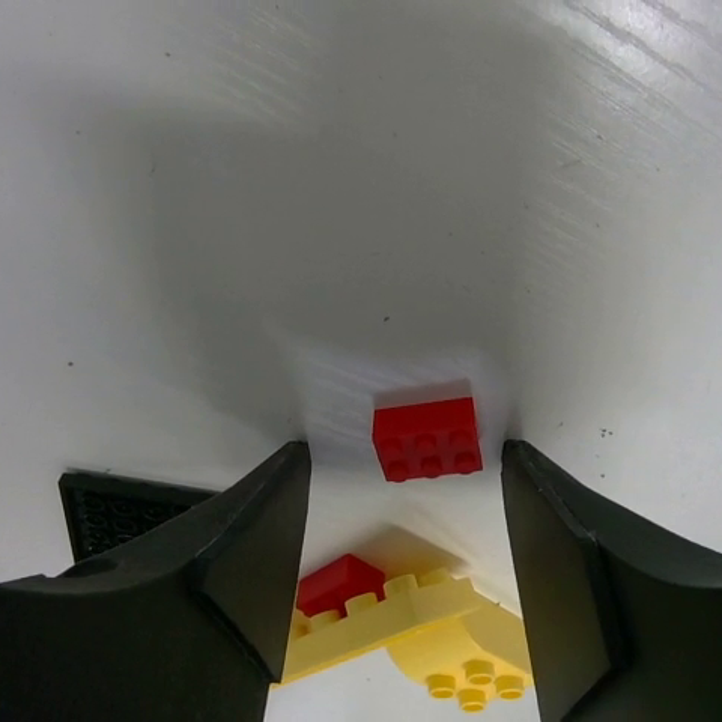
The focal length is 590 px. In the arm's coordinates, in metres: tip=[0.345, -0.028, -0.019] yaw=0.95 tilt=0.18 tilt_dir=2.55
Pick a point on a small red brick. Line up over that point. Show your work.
Small red brick: pixel (427, 436)
Where the gripper would land: (404, 454)
Offset right in the picture ≈ 0.005 m
Offset up in the picture ≈ 0.015 m
Picture right, in the arm's axes = (cos(yaw), sin(yaw)) = (cos(0.95), sin(0.95)) = (0.582, 0.813)
Picture up, in the arm's axes = (-sin(yaw), cos(yaw)) = (-0.813, 0.582)
Move = offset right × picture right + offset up × picture up = 0.005 × (0.582, 0.813) + 0.015 × (-0.813, 0.582) = (-0.009, 0.013) m
Target = tip + move = (0.345, -0.028) + (-0.009, 0.013) = (0.336, -0.015) m
Length of the move = √((-0.009)² + 0.013²) = 0.016 m
Lined up before moving (within 0.02 m)? 0.016 < 0.02, so yes
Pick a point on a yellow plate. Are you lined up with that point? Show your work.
Yellow plate: pixel (391, 620)
Where the gripper would land: (404, 454)
Offset right in the picture ≈ -0.004 m
Offset up in the picture ≈ -0.043 m
Picture right, in the arm's axes = (cos(yaw), sin(yaw)) = (cos(0.95), sin(0.95)) = (0.582, 0.813)
Picture up, in the arm's axes = (-sin(yaw), cos(yaw)) = (-0.813, 0.582)
Move = offset right × picture right + offset up × picture up = -0.004 × (0.582, 0.813) + (-0.043) × (-0.813, 0.582) = (0.033, -0.028) m
Target = tip + move = (0.345, -0.028) + (0.033, -0.028) = (0.378, -0.056) m
Length of the move = √(0.033² + (-0.028)²) = 0.043 m
Lined up (within 0.02 m)? 0.043 ≥ 0.02, so no
